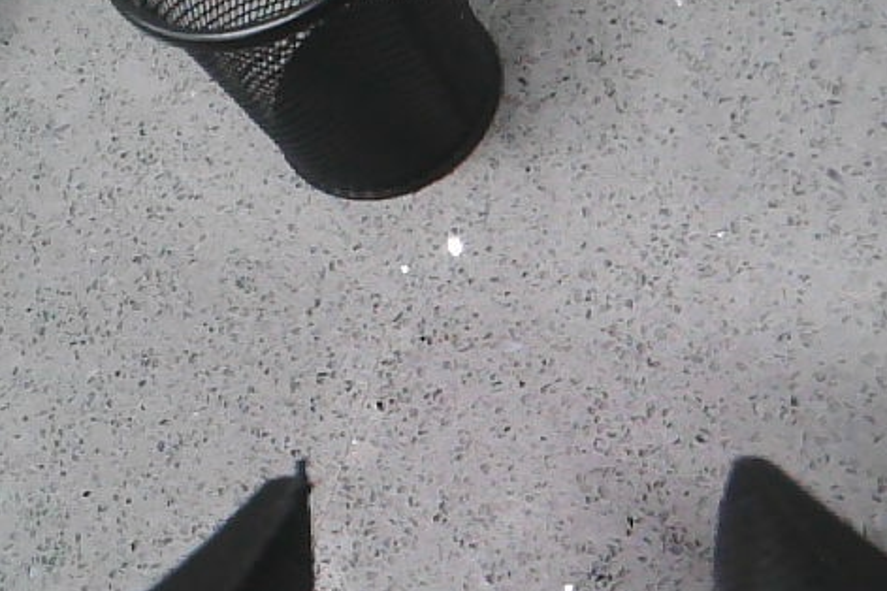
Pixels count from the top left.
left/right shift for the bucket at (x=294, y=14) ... Left 51 millimeters.
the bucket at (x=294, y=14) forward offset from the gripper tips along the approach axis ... 128 millimeters.
